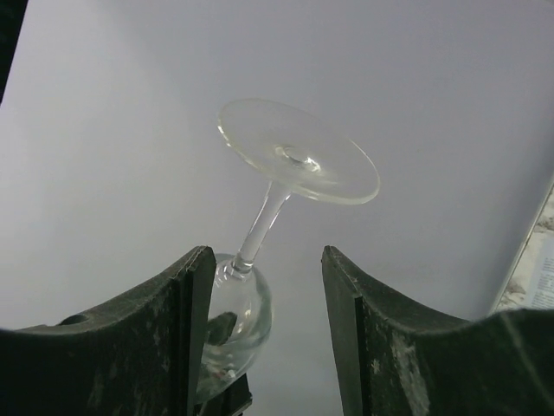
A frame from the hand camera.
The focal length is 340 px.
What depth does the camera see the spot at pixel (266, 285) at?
around 60.5 centimeters
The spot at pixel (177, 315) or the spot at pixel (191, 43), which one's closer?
the spot at pixel (177, 315)
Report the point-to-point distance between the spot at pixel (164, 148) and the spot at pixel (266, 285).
around 29.2 centimeters
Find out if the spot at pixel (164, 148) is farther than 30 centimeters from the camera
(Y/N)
Y
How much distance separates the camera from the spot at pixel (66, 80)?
around 53.3 centimeters
